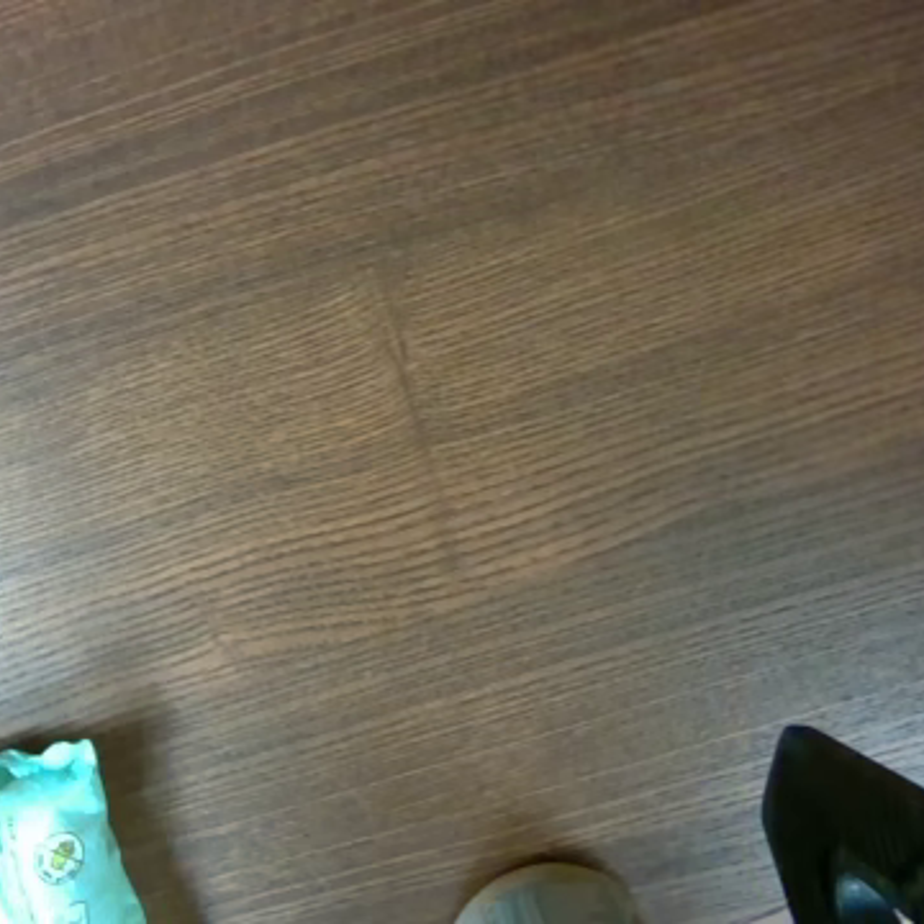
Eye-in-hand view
Pointing the fingers straight at the teal packet calls for a shift of 79 millimetres left and 118 millimetres down.
The gripper's remaining advance to be level with the teal packet is 77 millimetres.
